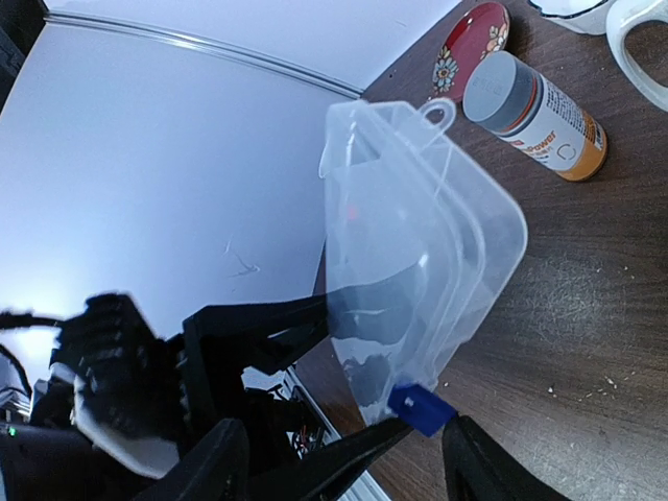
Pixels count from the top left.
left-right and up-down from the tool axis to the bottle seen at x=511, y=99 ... Right: 9.6 cm and up: 9.5 cm
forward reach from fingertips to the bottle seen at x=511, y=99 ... 13.0 cm
